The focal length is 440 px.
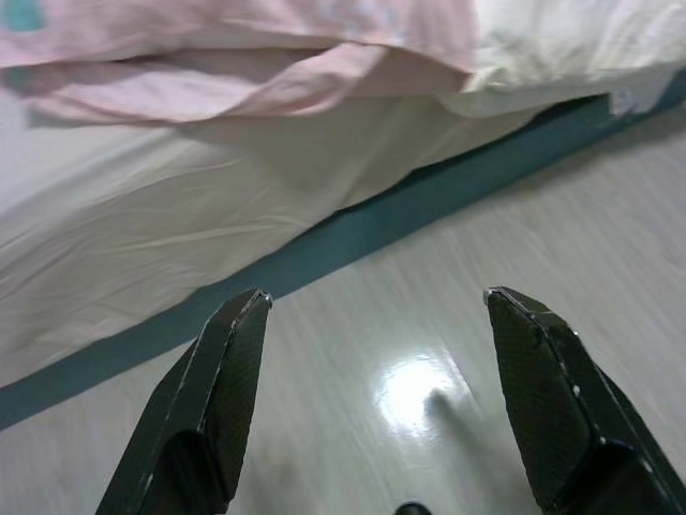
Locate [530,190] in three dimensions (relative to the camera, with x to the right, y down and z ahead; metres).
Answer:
(0.354, -0.126, 0.843)

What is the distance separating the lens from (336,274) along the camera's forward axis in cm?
78.6

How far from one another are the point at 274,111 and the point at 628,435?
35.7 cm

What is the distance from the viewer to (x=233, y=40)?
0.351 metres

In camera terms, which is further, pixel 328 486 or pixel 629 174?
pixel 629 174

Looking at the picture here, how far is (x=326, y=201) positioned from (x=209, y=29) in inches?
10.41

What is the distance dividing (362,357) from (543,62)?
48.8 centimetres

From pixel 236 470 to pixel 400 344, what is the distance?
0.661 meters

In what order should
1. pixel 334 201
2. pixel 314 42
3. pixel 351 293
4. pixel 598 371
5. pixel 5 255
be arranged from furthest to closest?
pixel 351 293
pixel 334 201
pixel 5 255
pixel 314 42
pixel 598 371

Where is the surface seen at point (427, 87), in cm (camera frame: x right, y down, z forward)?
(7.2, -15.2, 39.4)

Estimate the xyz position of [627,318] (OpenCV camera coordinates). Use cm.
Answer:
(46.7, 10.4, 72.4)

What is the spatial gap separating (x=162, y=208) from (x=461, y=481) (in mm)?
552

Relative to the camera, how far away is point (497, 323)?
0.353 ft

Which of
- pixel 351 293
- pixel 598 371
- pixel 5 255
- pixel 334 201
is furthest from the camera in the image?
pixel 351 293

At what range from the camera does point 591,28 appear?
0.486 metres

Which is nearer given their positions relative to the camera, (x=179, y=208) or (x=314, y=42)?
(x=314, y=42)

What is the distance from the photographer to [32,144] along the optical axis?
1.300 feet

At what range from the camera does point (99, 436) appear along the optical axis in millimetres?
711

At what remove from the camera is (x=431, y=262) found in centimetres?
78.6

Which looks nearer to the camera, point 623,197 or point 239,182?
point 239,182

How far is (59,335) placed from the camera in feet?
1.758

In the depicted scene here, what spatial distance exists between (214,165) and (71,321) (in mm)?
280

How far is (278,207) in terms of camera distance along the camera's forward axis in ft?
1.748
